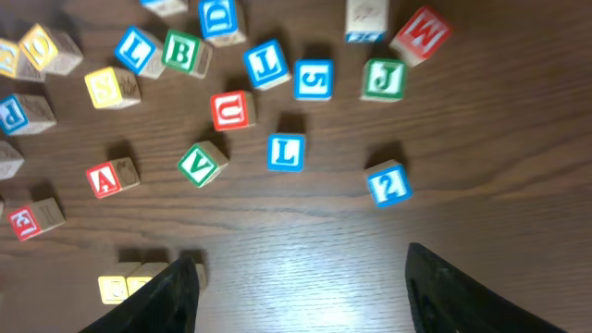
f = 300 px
Prompt: Let me know whether the blue block seen at 284,143 exceeds 69 millimetres in width.
Response: no

Prompt: How far is the blue block seen at 284,143 from me, looking through this camera? Tell me briefly.
Response: Looks like 256 millimetres.

